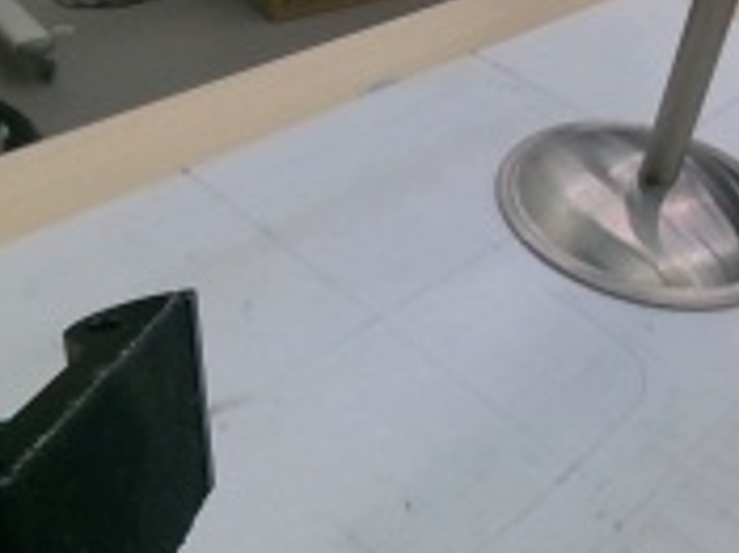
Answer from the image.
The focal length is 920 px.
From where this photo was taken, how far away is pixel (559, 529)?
Approximately 29.8 centimetres
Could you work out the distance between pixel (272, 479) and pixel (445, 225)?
Approximately 15.9 centimetres
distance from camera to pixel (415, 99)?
Approximately 50.3 centimetres
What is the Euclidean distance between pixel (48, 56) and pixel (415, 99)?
Approximately 133.8 centimetres
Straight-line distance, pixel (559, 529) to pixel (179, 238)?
Approximately 20.3 centimetres
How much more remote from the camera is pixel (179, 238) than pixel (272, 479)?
Approximately 9.2 centimetres
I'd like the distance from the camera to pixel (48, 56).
Approximately 167.4 centimetres
